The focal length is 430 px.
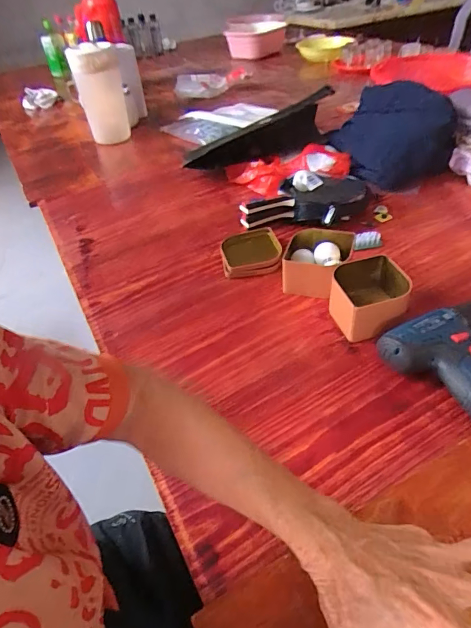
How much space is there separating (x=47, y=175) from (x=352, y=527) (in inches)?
43.83

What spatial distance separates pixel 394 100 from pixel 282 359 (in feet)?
2.319

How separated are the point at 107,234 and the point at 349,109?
901 millimetres

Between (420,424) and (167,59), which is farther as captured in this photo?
(167,59)

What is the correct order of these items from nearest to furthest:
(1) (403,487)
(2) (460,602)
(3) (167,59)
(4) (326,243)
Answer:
(2) (460,602), (1) (403,487), (4) (326,243), (3) (167,59)

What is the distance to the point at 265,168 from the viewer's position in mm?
925

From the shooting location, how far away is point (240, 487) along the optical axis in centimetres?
30.6

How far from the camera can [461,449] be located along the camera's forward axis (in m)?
0.456

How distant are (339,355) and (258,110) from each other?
912 mm

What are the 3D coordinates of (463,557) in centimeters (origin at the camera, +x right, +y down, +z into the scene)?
(14.9, 15.9, 27.8)

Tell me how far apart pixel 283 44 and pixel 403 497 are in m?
2.234

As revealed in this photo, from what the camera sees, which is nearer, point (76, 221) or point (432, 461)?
point (432, 461)

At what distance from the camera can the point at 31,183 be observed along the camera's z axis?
1087 mm

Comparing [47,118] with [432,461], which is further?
[47,118]

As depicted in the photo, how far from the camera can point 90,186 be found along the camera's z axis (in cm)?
103.0

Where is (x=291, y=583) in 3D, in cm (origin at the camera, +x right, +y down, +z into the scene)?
(4.9, 23.6, 37.5)

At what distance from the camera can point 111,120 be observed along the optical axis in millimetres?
1240

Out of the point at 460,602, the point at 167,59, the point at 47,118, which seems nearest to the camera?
the point at 460,602

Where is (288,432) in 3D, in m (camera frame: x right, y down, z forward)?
(0.062, 0.137, 0.496)

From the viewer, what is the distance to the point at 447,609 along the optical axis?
0.253 m

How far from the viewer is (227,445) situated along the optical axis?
32.1 centimetres

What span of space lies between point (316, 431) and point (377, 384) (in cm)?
10.1

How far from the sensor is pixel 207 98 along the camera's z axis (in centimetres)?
156.9
